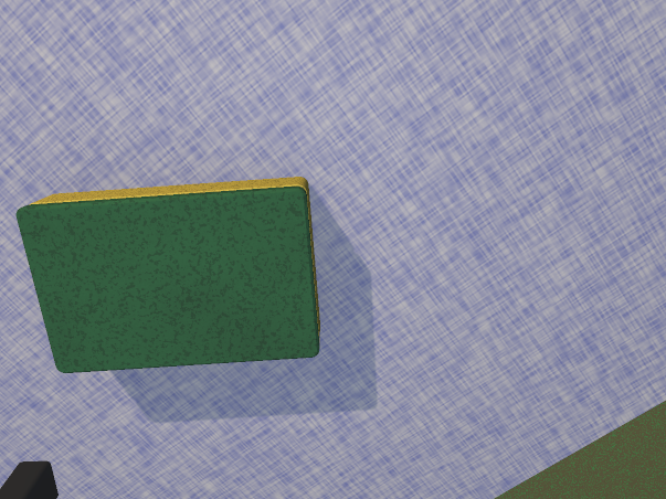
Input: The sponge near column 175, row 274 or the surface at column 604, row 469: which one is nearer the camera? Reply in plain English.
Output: The sponge near column 175, row 274.
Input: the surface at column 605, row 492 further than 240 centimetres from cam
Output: no
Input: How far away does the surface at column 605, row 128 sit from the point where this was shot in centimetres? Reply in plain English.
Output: It's about 20.5 centimetres away.
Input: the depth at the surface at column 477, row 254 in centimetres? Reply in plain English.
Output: Somewhere near 22.2 centimetres.
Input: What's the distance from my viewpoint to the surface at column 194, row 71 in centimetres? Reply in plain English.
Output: 19.7 centimetres.
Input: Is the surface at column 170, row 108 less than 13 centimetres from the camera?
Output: no
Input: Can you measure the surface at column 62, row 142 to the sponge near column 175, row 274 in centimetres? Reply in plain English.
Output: Roughly 7.2 centimetres in a straight line.
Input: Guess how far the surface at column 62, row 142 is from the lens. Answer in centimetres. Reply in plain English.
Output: The surface at column 62, row 142 sits about 20.5 centimetres away.
